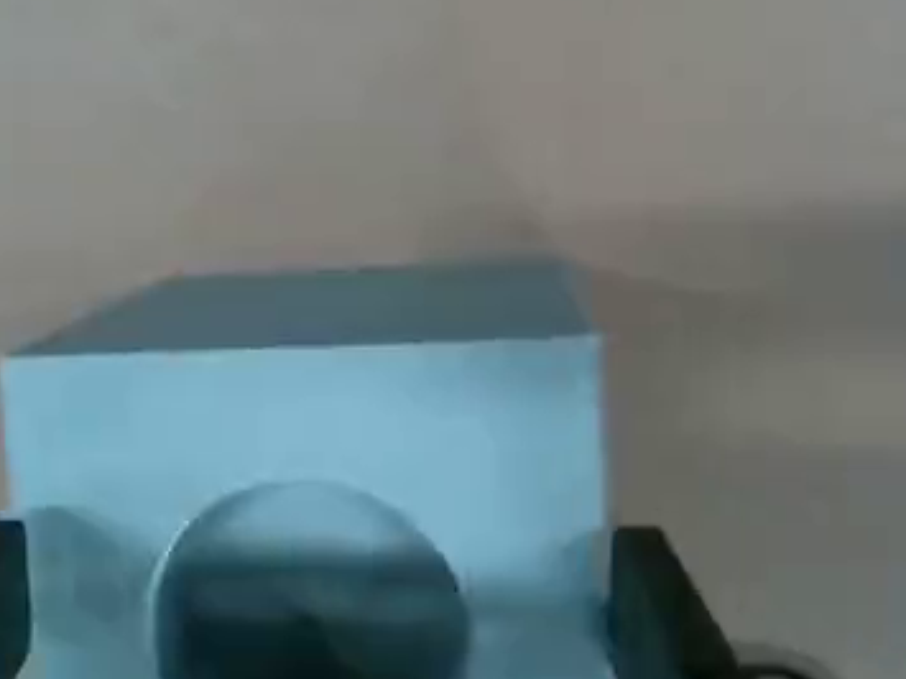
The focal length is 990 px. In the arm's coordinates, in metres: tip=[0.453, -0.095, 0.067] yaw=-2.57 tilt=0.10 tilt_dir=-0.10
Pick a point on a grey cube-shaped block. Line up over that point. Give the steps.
Grey cube-shaped block: at (322, 613)
Where the gripper would land: (325, 538)
Offset right in the image ≈ -0.001 m
Offset up in the image ≈ -0.012 m
Image right, in the arm's axes = (cos(yaw), sin(yaw)) = (cos(-2.57), sin(-2.57)) = (-0.841, -0.541)
Image up, in the arm's axes = (-sin(yaw), cos(yaw)) = (0.541, -0.841)
Move = offset right × image right + offset up × image up = -0.001 × (-0.841, -0.541) + (-0.012) × (0.541, -0.841) = (-0.006, 0.011) m
Goal = tip + move = (0.453, -0.095) + (-0.006, 0.011) = (0.447, -0.084) m
Distance to move = √((-0.006)² + 0.011²) = 0.013 m
Lined up already (within 0.02 m)? 0.013 < 0.02, so yes
